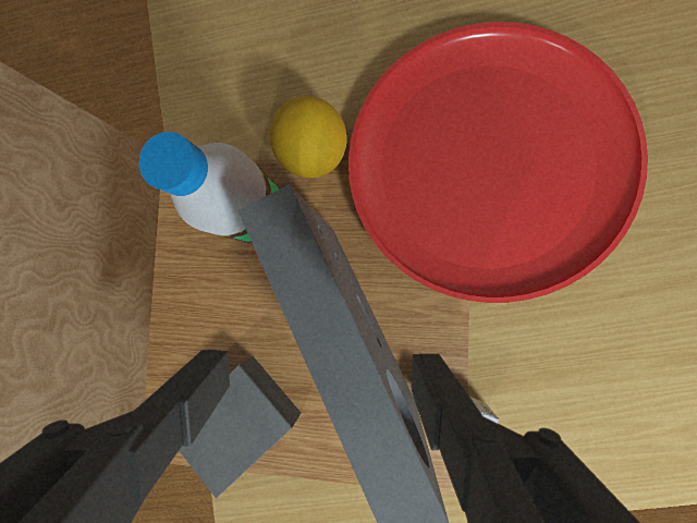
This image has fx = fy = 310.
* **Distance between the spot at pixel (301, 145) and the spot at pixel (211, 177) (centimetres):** 9.1
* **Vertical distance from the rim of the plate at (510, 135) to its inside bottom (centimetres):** 1.5
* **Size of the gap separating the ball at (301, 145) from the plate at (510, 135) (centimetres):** 0.5
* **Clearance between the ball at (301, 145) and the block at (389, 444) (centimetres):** 4.4
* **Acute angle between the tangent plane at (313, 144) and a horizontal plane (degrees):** 37
